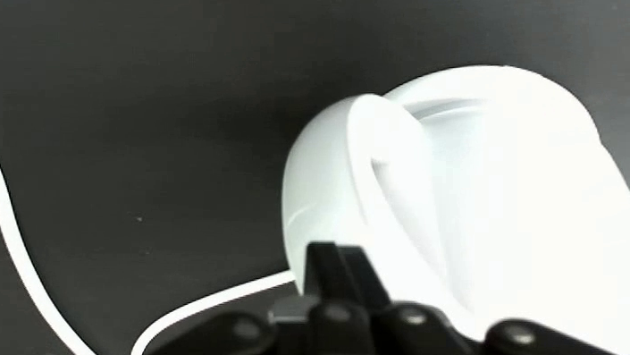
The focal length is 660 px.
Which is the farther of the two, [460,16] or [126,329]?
[126,329]

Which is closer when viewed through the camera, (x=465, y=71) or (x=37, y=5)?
(x=37, y=5)

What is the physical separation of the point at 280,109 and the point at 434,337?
0.715 ft

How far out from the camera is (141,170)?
345 millimetres

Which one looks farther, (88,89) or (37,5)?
(88,89)

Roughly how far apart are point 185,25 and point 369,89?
0.09m

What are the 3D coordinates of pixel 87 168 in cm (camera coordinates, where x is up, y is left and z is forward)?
(0.5, 12.3, 34.2)

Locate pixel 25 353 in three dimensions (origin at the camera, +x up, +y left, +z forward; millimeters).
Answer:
(-123, 201, 428)

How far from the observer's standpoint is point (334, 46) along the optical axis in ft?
1.02

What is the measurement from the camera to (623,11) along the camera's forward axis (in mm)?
311

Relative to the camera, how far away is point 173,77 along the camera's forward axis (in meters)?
0.32

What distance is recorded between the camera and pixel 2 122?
1.061ft

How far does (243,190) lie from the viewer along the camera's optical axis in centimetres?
35.6

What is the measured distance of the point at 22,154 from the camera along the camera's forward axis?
33.5 centimetres

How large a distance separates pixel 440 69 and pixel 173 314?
220 mm

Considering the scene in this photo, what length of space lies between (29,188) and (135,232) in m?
0.06

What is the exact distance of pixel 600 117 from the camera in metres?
0.34

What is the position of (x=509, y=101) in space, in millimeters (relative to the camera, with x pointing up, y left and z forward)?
(34, -87, 318)

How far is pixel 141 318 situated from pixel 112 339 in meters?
0.03

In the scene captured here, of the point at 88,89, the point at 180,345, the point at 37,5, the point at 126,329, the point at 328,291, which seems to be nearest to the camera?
the point at 180,345

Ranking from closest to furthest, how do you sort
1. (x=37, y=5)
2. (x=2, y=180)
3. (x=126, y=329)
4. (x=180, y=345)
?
(x=180, y=345), (x=37, y=5), (x=2, y=180), (x=126, y=329)

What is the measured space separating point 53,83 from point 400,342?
0.827 ft

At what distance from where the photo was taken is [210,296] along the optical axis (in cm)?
40.2
